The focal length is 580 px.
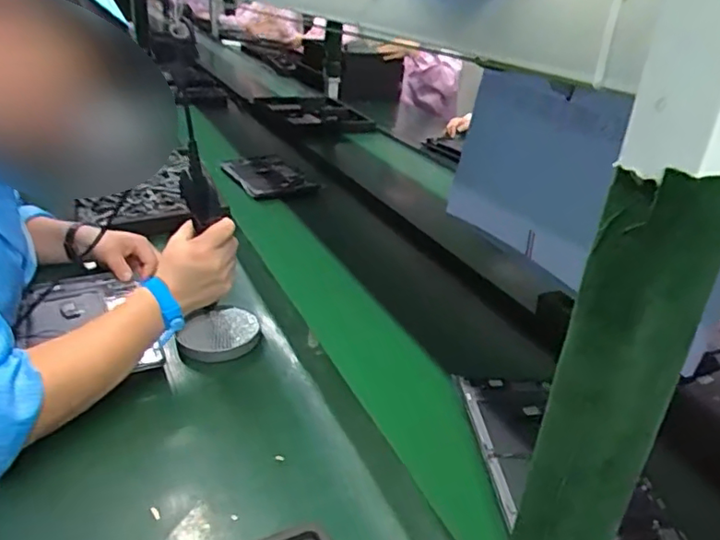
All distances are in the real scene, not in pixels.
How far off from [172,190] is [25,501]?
2.251 ft

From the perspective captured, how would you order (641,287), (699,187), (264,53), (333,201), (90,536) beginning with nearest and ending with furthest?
1. (699,187)
2. (641,287)
3. (90,536)
4. (333,201)
5. (264,53)

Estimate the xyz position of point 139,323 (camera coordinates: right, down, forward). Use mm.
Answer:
(-250, 61, 656)

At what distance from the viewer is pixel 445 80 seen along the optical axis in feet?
7.936

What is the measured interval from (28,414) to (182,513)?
17.6 centimetres

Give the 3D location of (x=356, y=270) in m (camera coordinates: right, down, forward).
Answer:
(-0.008, 0.001, 1.188)

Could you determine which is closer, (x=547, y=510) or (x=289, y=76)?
(x=547, y=510)

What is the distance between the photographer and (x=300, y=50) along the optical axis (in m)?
2.733

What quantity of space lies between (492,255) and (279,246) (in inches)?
28.20

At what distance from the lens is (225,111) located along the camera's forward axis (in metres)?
1.830

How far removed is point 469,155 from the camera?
975 mm

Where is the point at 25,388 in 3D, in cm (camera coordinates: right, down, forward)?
(-32.3, 11.4, 55.8)

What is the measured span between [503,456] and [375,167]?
1300mm

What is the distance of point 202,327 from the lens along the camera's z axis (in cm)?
79.6

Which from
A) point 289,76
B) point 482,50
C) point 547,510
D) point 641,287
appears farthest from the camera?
point 289,76

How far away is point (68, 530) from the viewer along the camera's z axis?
1.728ft

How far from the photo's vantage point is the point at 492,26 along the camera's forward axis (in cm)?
38.5

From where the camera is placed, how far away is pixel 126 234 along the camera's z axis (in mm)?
891

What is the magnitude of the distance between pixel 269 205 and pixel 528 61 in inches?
34.20

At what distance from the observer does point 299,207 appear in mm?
1269

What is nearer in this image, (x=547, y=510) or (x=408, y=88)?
(x=547, y=510)

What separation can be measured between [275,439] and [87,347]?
0.741ft

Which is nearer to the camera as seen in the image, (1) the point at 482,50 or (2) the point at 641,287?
(2) the point at 641,287
